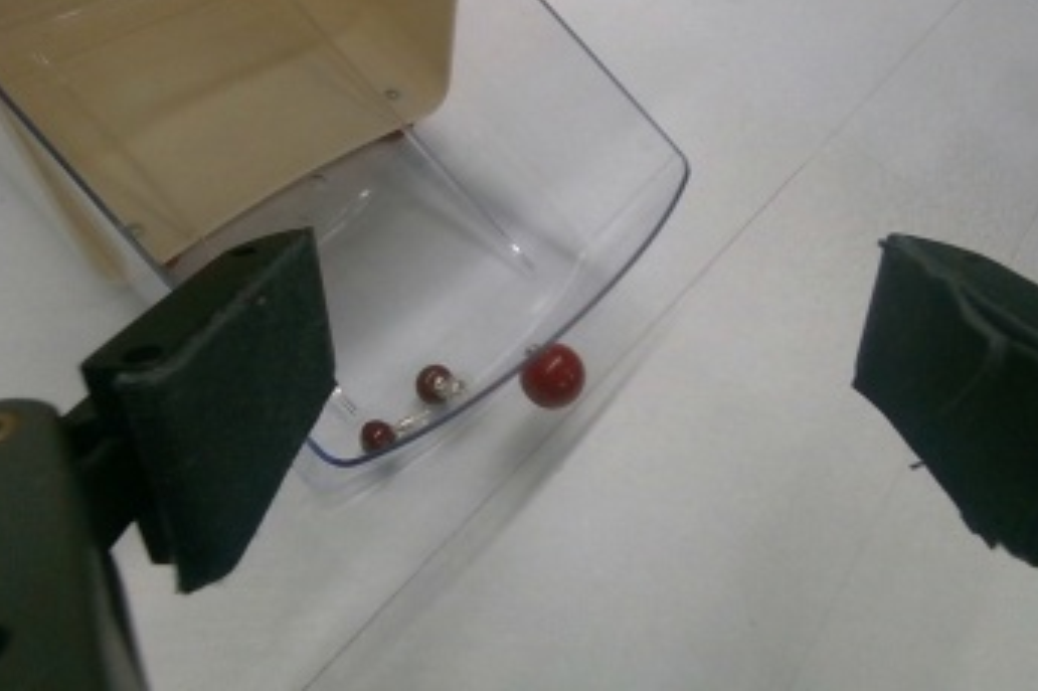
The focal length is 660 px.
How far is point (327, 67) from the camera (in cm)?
22.6
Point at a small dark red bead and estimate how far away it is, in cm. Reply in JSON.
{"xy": [553, 375], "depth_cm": 16.7}
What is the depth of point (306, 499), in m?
0.172
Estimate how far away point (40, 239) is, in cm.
19.5
